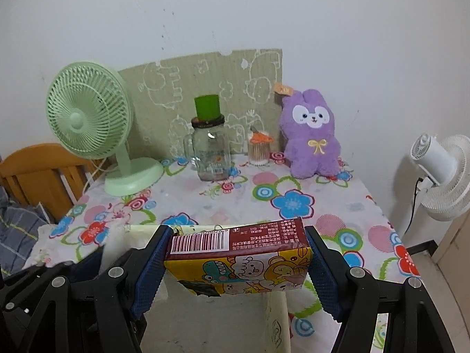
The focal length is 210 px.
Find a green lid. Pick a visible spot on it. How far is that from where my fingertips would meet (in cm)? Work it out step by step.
Where the fingertips would meet: at (238, 232), depth ≈ 12.9 cm
Green lid: at (208, 110), depth ≈ 41.8 cm
Forward = object depth - fingertip depth = 41.8 - 12.9 = 28.9 cm
Right of the fingertips ≈ -5.9 cm
Down from the fingertips ≈ -16.5 cm
Total distance = √(forward² + right² + down²) = √(28.9² + (-5.9)² + (-16.5)²) = 33.8 cm
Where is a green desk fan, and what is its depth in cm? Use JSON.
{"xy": [90, 113], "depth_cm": 32.0}
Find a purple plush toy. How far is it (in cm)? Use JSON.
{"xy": [306, 121], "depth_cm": 45.3}
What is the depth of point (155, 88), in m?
0.517
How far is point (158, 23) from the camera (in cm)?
42.4
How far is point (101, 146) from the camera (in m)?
0.371
